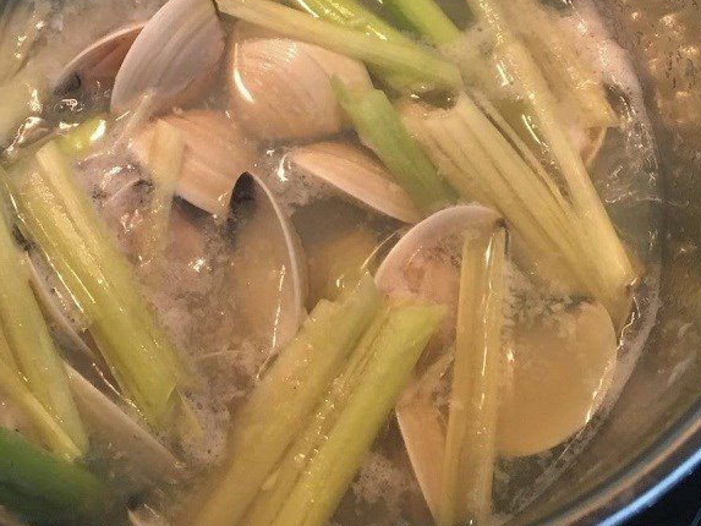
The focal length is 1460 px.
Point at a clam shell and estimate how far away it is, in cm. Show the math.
Position in the image: (267, 266)
Opposite edges: (250, 173), (277, 351)
Apparent span = sqrt((277 - 250)^2 + (351 - 173)^2) = 180 px
True span: about 4.2 cm
Distance from the camera = focal length * true span / apparent span = 1460 * 4.2 / 180 = 34.1 cm
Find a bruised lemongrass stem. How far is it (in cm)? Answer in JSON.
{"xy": [549, 130], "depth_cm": 36.4}
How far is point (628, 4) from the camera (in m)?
0.384
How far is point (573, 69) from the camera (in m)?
0.378
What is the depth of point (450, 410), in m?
0.327
